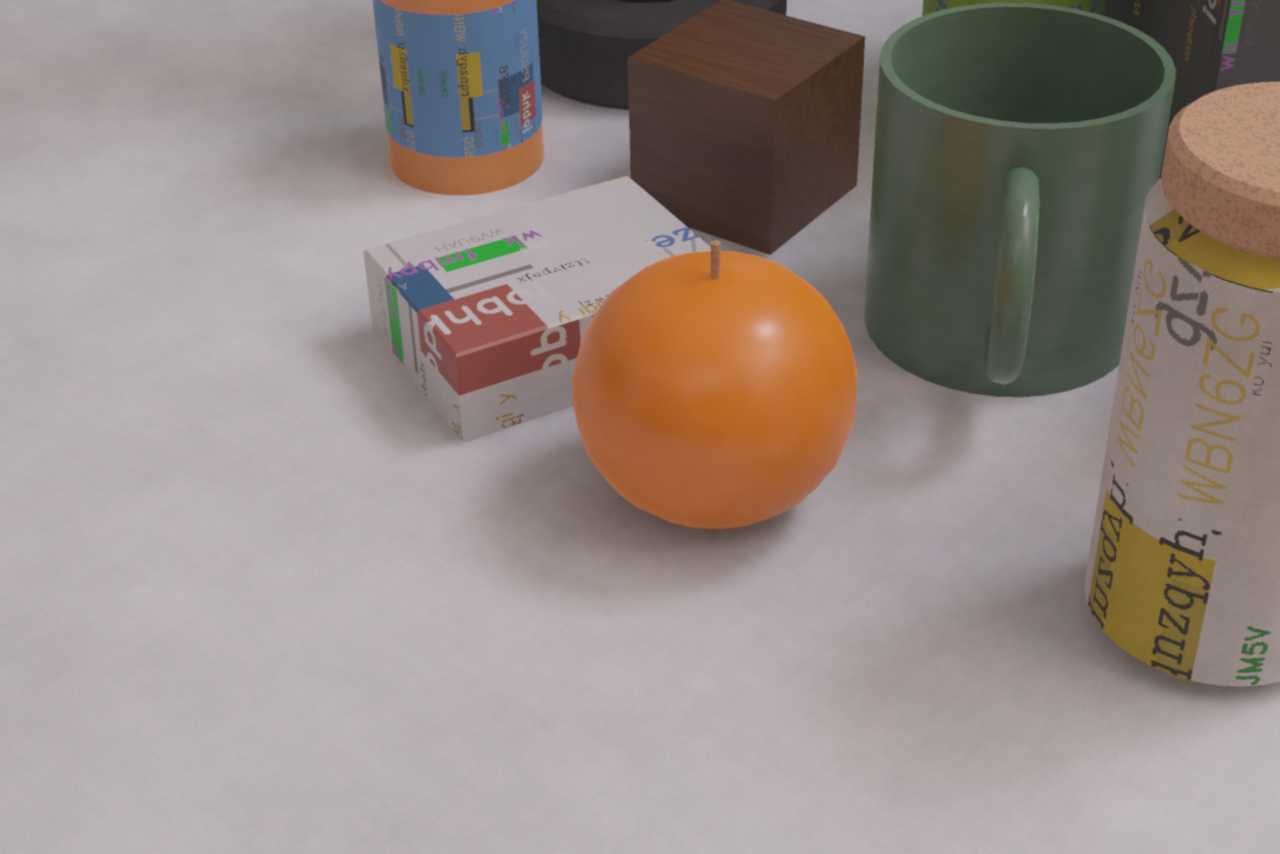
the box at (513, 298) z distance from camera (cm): 54
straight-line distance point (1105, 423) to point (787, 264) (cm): 12
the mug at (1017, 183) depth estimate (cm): 50
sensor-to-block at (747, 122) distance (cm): 60
